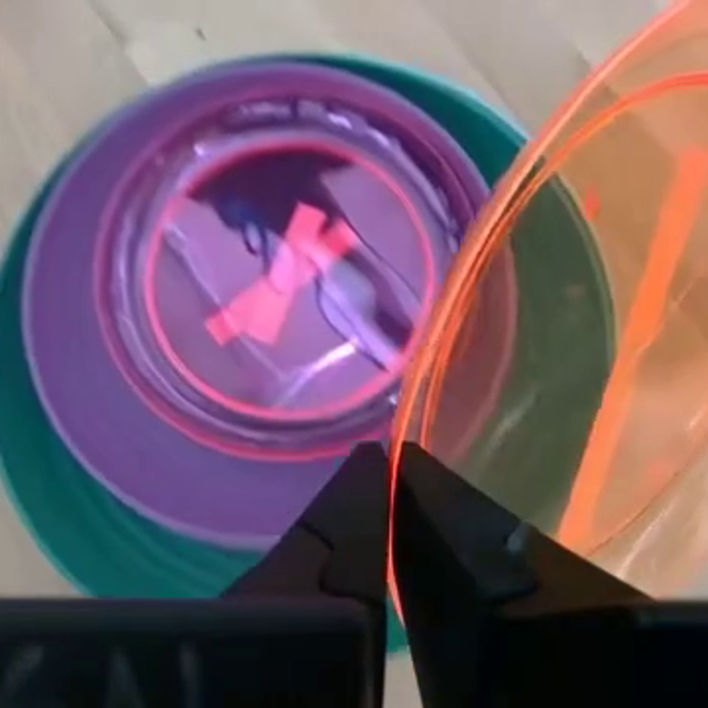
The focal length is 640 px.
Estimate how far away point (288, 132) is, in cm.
28.1
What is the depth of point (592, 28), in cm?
32.1
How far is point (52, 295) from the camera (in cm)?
25.8
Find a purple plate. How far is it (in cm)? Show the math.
Pixel: (260, 213)
Edges: (134, 508), (322, 69)
Apparent span = sqrt((322 - 134)^2 + (508 - 69)^2) = 478 px
Real span ≈ 19.3 cm
Depth = focal length * real span / apparent span = 640 * 19.3 / 478 = 25.8 cm
